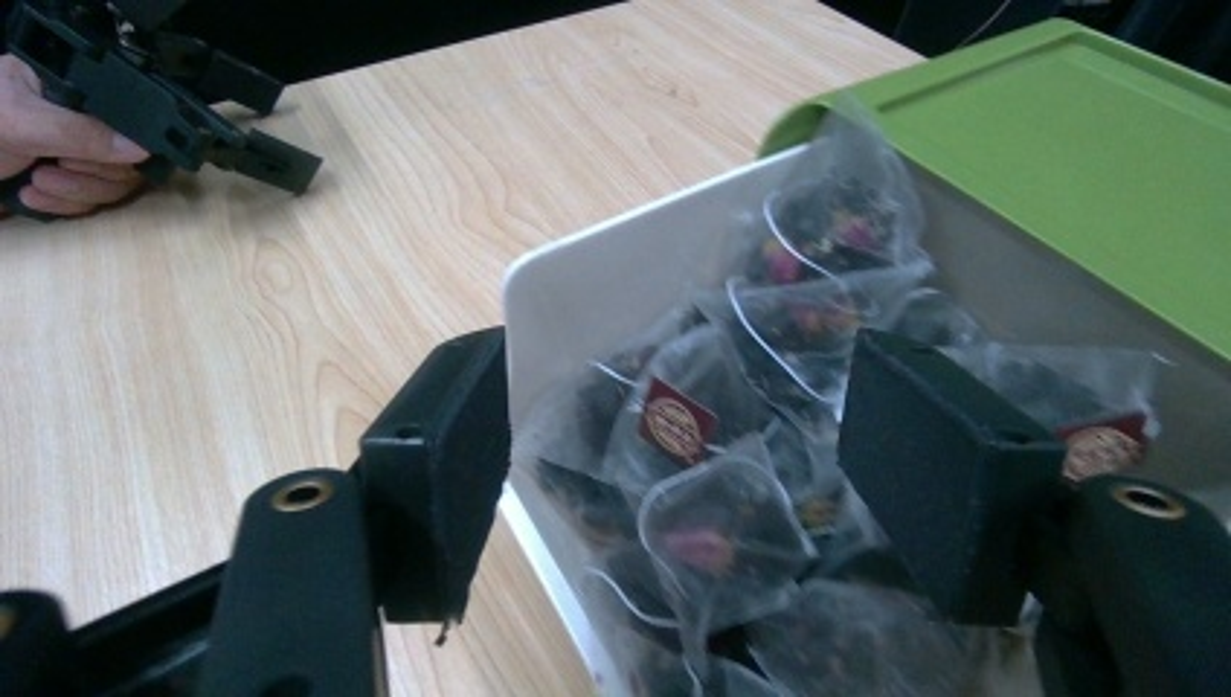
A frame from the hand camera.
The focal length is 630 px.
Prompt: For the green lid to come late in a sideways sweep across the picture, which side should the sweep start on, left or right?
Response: Left

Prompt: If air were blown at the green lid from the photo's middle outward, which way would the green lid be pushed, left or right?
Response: Right

